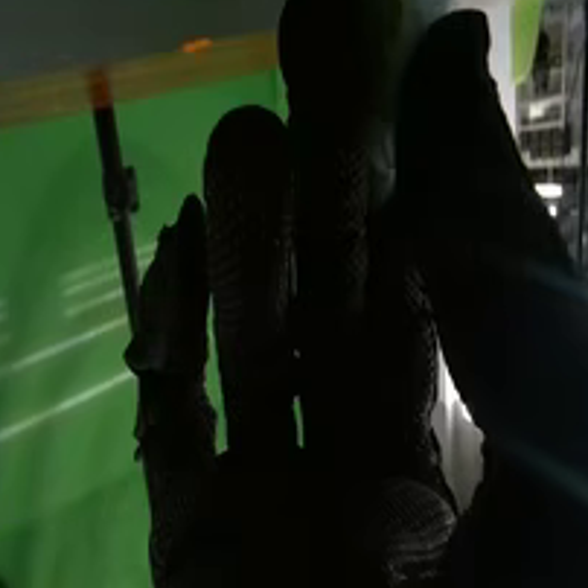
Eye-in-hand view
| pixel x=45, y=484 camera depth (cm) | 115 |
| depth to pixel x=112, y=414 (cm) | 122 |
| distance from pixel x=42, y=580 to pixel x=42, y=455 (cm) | 26 |
